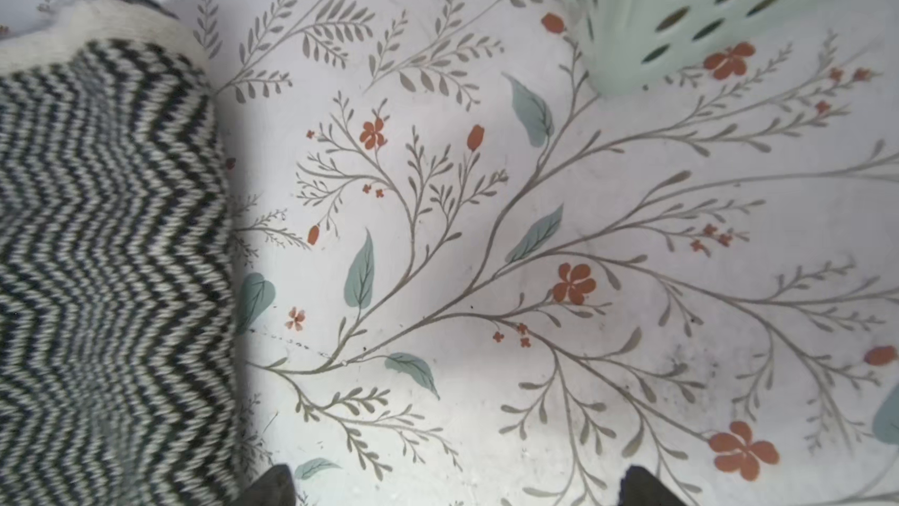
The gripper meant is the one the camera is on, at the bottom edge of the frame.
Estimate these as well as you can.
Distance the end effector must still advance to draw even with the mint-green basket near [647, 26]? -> Around 50 mm to go.
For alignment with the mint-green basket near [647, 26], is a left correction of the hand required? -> No.
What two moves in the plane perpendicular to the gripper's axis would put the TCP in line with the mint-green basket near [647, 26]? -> Shift 49 mm to the right and 104 mm up.
